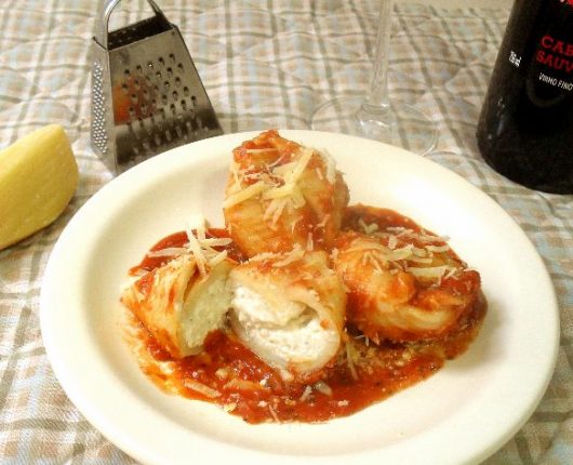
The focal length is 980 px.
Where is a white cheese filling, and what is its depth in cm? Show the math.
Location: (281, 330)
Endpoints: (232, 306), (330, 354)
Apparent size = √((330 - 232)² + (354 - 306)²) = 109 px
Physical size ≈ 4.5 cm
Distance = focal length · physical size / apparent size = 980 · 4.5 / 109 = 40.5 cm
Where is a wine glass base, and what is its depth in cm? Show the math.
Location: (380, 128)
Endpoints: (315, 111), (437, 135)
Apparent size = √((437 - 315)² + (135 - 111)²) = 124 px
Physical size ≈ 7.4 cm
Distance = focal length · physical size / apparent size = 980 · 7.4 / 124 = 58.5 cm
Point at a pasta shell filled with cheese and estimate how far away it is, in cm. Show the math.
Location: (403, 283)
Endpoints: (333, 255), (470, 309)
Apparent size = √((470 - 333)² + (309 - 255)²) = 147 px
Physical size ≈ 6.2 cm
Distance = focal length · physical size / apparent size = 980 · 6.2 / 147 = 41.3 cm
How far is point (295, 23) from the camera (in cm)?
66.9
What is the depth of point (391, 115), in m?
0.588
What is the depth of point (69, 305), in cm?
40.5
